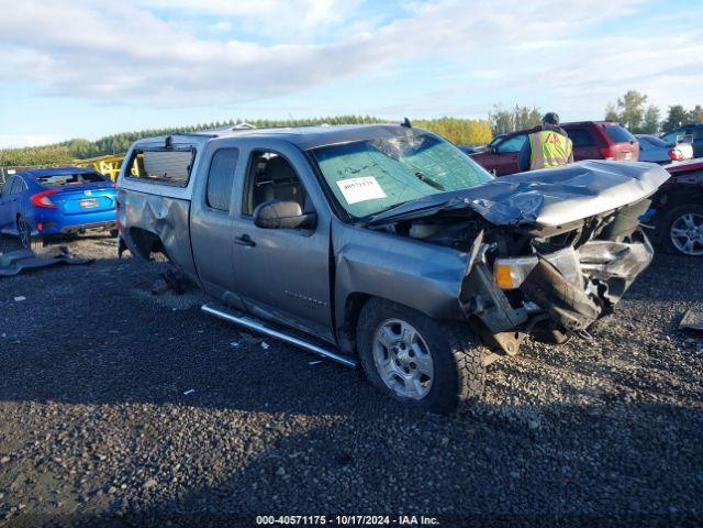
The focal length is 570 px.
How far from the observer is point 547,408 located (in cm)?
365

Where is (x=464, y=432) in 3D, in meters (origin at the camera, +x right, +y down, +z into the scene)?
(0.68, 1.02, 3.43)

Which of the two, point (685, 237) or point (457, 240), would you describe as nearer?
point (457, 240)

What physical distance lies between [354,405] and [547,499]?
56.9 inches

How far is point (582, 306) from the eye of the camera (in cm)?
339

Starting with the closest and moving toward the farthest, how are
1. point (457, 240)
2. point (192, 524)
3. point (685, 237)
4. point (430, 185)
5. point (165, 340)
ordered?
1. point (192, 524)
2. point (457, 240)
3. point (430, 185)
4. point (165, 340)
5. point (685, 237)

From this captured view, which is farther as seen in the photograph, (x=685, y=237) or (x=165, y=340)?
(x=685, y=237)

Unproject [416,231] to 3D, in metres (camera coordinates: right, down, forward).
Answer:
(0.41, -0.20, 3.59)

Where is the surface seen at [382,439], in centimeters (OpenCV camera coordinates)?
(19, 106, 344)

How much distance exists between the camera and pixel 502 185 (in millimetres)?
3977

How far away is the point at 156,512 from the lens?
2949 millimetres

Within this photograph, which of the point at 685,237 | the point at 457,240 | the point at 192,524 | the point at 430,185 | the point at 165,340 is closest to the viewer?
the point at 192,524

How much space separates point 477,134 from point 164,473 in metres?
59.5

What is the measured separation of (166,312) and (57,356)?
1336 millimetres

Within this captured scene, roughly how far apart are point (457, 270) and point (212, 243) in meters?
2.64

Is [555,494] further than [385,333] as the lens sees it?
No

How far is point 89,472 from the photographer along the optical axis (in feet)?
11.0

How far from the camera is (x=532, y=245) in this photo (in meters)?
3.40

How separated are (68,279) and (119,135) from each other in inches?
2431

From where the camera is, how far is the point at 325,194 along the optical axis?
4086 millimetres

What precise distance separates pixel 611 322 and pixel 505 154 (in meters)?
8.14

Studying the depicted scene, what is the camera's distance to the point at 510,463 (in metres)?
3.12

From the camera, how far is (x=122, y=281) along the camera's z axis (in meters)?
8.09
